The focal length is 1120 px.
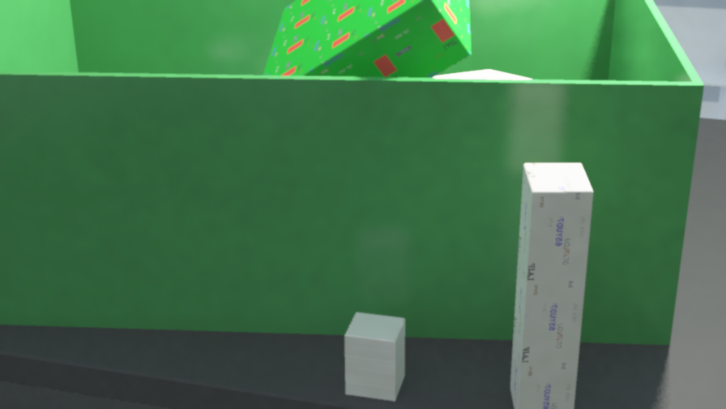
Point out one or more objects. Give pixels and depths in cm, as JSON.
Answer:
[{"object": "box", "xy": [550, 285], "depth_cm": 75.6}, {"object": "block", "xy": [374, 356], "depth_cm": 82.0}]

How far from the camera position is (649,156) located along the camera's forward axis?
2.727ft

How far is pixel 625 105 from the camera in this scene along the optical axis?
815mm

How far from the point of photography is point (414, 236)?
874 millimetres

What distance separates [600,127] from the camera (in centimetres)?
82.4

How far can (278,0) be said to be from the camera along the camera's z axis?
1.204m

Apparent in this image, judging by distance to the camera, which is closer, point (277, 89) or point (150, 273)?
point (277, 89)

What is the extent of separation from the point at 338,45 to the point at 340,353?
0.795ft

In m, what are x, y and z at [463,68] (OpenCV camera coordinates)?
(0.110, -0.148, 1.222)

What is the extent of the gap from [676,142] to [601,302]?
0.473ft

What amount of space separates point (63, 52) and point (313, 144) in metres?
0.472

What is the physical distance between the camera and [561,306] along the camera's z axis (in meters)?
0.763

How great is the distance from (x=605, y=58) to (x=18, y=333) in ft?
2.194

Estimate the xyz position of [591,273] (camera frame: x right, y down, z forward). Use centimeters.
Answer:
(17.9, 5.4, 87.7)

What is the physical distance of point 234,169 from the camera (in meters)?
0.859

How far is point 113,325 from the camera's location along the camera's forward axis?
929mm

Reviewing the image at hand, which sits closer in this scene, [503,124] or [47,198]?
[503,124]
